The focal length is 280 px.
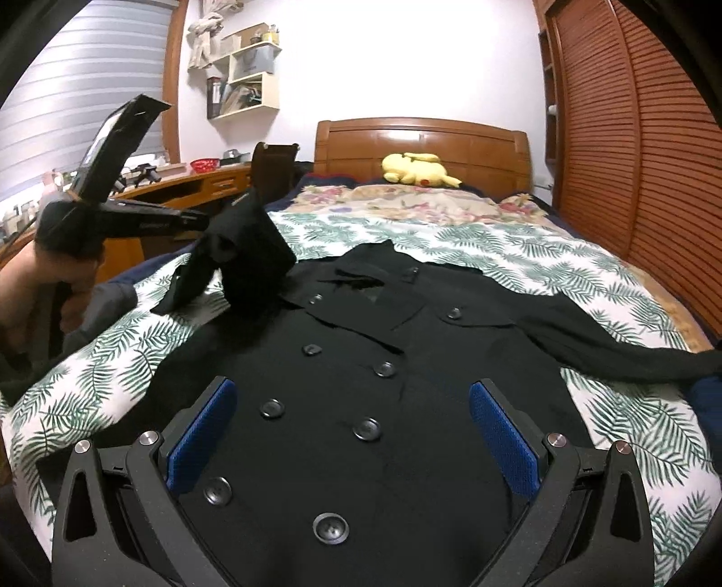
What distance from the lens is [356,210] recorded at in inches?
46.32

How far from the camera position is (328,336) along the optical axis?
356 millimetres

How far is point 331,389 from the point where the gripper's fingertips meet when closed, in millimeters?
152

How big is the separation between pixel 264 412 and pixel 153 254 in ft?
4.49

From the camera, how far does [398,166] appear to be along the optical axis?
147.4cm

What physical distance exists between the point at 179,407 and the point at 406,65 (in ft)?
7.11

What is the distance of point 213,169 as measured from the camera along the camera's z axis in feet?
5.41

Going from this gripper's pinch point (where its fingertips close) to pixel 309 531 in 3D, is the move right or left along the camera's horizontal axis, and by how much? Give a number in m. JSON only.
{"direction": "left", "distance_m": 0.031}

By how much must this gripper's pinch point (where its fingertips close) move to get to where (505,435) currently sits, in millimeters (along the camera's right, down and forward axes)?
(51, 11, -52)

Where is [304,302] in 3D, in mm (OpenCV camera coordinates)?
(-76, 5, 426)

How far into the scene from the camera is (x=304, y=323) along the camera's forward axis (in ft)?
1.25

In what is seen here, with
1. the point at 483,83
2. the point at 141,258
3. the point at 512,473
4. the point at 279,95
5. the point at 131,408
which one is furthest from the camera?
the point at 279,95

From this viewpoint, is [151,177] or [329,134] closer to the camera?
[151,177]

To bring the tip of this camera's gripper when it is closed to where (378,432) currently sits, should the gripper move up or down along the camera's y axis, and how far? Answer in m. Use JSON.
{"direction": "down", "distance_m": 0.075}

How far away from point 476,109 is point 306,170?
1279 mm

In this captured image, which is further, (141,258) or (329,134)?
(329,134)

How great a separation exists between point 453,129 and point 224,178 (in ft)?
5.06

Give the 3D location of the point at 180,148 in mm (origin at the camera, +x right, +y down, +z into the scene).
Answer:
(-1252, -1092, 1500)

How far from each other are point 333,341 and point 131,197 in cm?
127.3

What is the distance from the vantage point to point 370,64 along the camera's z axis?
1448 millimetres

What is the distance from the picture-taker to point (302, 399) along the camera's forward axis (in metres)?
0.26

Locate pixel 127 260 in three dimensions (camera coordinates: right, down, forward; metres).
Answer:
(-1.050, -0.181, 0.962)

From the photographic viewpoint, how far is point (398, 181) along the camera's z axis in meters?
1.50

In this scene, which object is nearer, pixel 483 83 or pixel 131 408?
pixel 131 408

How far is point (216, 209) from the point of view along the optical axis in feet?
5.18

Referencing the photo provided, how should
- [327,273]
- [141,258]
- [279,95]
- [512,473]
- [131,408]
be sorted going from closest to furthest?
[512,473], [131,408], [327,273], [141,258], [279,95]

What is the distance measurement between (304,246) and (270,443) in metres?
0.59
